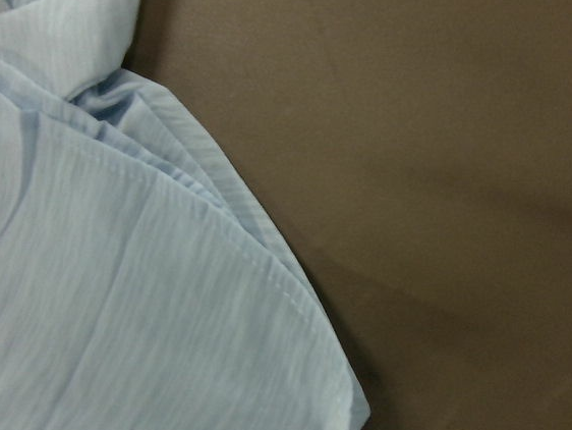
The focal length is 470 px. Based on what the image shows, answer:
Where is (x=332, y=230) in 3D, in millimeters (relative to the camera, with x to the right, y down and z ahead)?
(15, 5, 156)

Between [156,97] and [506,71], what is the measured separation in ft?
0.387

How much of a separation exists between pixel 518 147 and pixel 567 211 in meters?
0.023

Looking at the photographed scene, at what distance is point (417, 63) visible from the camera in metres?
0.148

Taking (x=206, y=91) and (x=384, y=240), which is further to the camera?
(x=206, y=91)

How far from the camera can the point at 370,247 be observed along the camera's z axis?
0.152 m

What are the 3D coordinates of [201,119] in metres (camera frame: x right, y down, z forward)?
(-0.031, -0.034, 0.172)

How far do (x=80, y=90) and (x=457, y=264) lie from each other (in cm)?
14.9

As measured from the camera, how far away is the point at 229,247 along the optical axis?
0.164 metres

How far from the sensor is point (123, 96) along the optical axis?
0.177m

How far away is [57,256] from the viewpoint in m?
0.187

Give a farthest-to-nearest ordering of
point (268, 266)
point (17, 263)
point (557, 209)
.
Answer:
point (17, 263) > point (268, 266) > point (557, 209)

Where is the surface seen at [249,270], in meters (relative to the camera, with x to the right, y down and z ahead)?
(-0.012, 0.019, 0.162)

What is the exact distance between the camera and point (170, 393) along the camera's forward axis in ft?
0.559

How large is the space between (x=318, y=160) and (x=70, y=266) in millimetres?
106

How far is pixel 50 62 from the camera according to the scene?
18.7 cm

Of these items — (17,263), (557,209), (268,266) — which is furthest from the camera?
(17,263)

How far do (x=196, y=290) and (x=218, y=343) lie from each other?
20 millimetres

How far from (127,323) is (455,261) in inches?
4.68

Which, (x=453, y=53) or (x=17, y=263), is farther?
(x=17, y=263)

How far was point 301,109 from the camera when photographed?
0.525 ft

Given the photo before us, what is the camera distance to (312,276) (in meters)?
0.158

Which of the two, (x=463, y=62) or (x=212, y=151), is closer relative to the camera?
(x=463, y=62)
